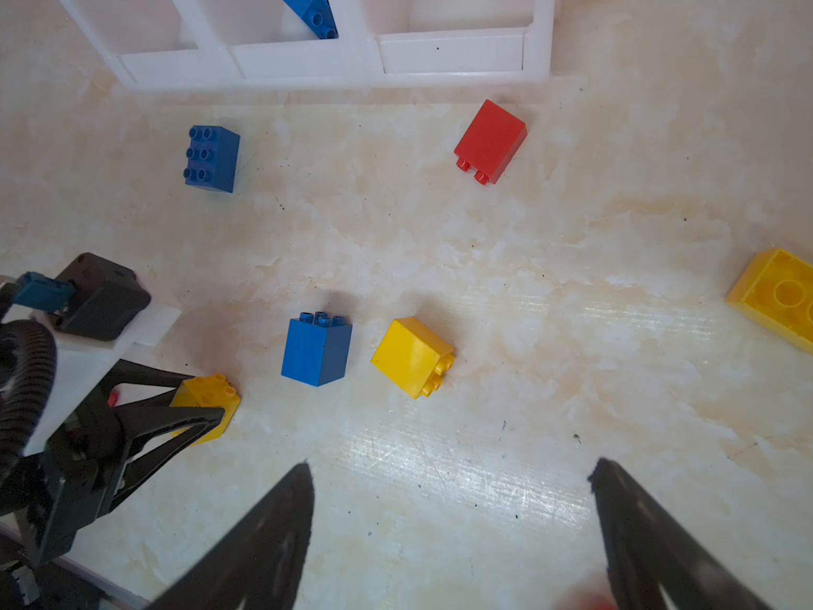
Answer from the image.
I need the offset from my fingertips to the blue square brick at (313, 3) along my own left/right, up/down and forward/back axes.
9.6 cm to the left, 14.0 cm up and 24.7 cm forward.
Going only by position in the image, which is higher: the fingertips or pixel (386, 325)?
In the image, pixel (386, 325) appears higher than the fingertips.
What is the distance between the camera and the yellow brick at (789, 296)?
Depth: 17.6 cm.
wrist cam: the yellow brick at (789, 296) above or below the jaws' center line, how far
Move 0.2 cm up.
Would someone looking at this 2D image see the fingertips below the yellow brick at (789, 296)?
Yes.
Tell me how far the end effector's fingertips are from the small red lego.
About 19.5 cm from the small red lego.
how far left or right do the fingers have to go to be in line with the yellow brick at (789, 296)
17.0 cm to the right, approximately.
